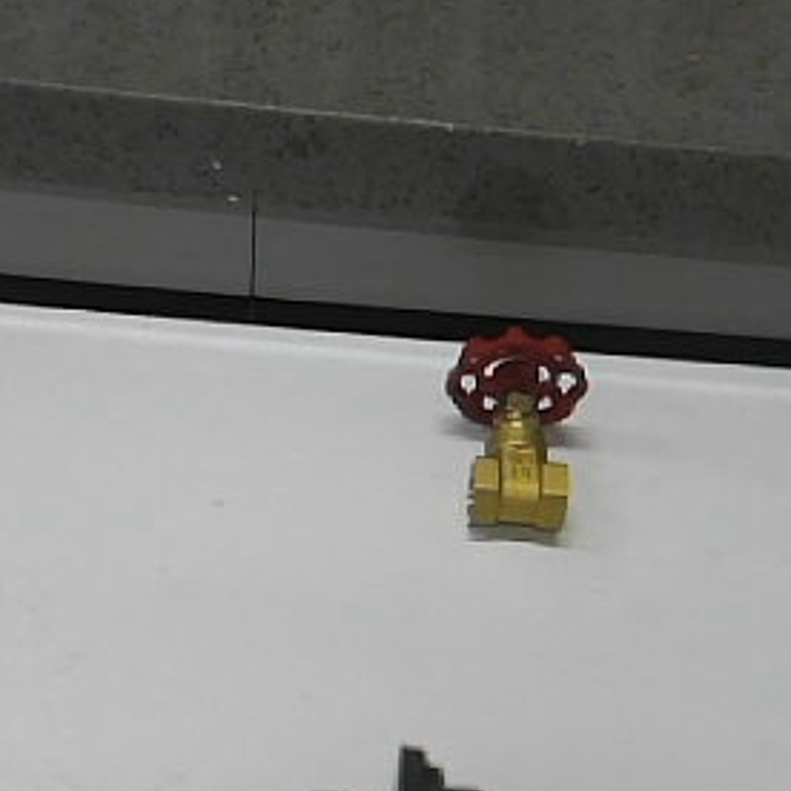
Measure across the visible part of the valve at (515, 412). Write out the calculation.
Real size ~ 7.4 cm
Edge pixels: (511, 521), (519, 327)
Size in pixels = sqrt((519 - 511)**2 + (521 - 327)**2) = 194 px
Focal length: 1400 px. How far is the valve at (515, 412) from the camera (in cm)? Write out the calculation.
Depth = focal length * real size / size in pixels = 1400 * 7.4 / 194 = 53.4 cm
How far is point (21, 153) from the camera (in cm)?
54.3
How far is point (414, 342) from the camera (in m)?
0.591
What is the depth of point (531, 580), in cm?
48.8
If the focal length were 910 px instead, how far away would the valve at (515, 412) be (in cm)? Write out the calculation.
Depth = focal length * real size / size in pixels = 910 * 7.4 / 194 = 34.7 cm
